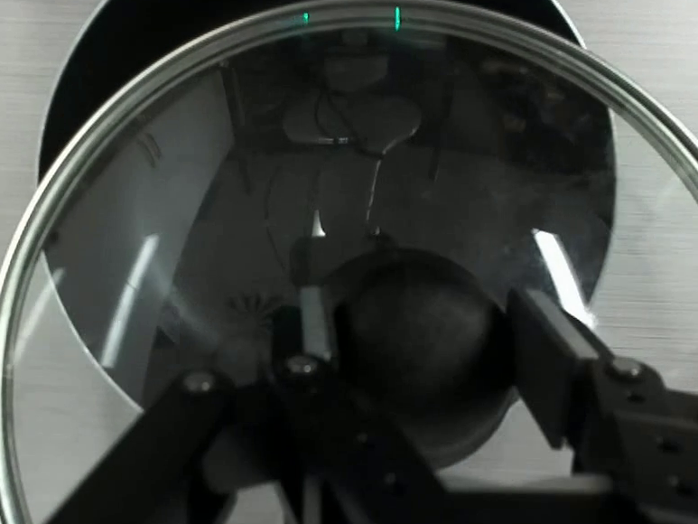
<question>Depth of pixel (55, 65) minus depth of pixel (315, 408) (millimetres)? No need to be exact. Write numbers in words.</question>
<answer>two hundred forty-seven millimetres</answer>
<question>At what distance from the camera does pixel (393, 167) appear (millimetres)? No need to be exact. Write numbers in words.</question>
<answer>two hundred twenty-one millimetres</answer>
<question>For my depth test, please say which of pixel (529, 114) and pixel (0, 212) is the farther object.</question>
<answer>pixel (0, 212)</answer>
<question>Give the 3D distance separating pixel (529, 114) and pixel (654, 7). [millimetres] No need to be exact. Write numbers in words.</question>
<answer>two hundred nine millimetres</answer>
<question>Calculate the distance from pixel (55, 65) to pixel (393, 167). [millimetres] No need to be exact. Write numbers in words.</question>
<answer>two hundred thirty-eight millimetres</answer>
